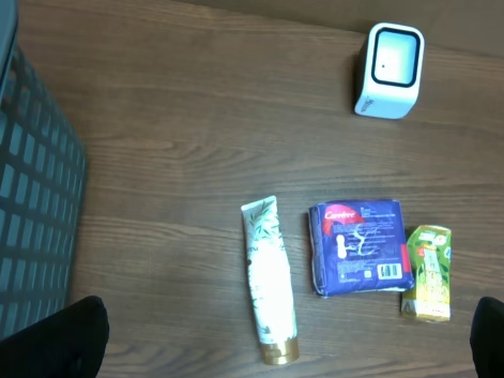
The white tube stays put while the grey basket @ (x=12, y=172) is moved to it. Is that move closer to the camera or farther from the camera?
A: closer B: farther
B
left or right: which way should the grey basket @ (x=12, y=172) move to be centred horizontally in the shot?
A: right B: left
A
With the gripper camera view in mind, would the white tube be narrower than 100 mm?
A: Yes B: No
A
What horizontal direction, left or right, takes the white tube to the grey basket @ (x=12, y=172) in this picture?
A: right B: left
B
